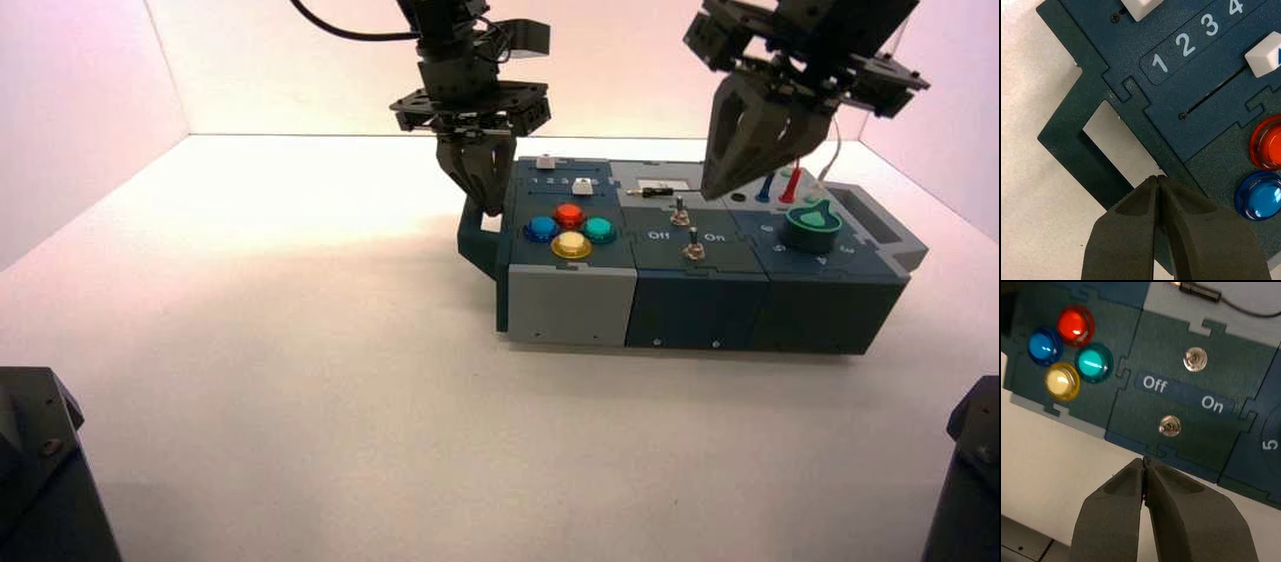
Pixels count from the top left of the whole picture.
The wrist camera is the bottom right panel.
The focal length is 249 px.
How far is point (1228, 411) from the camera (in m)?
0.18
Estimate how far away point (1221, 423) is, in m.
0.19
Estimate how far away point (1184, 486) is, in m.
0.09
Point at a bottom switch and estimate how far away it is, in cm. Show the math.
Pixel: (1169, 425)
Endpoints: (1159, 422), (1180, 429)
Apparent span = √((1180 - 1159)² + (429 - 422)²) = 22 px
Real span ≈ 1.7 cm
Distance = focal length × real span / apparent span = 249 × 1.7 / 22 = 19.2 cm
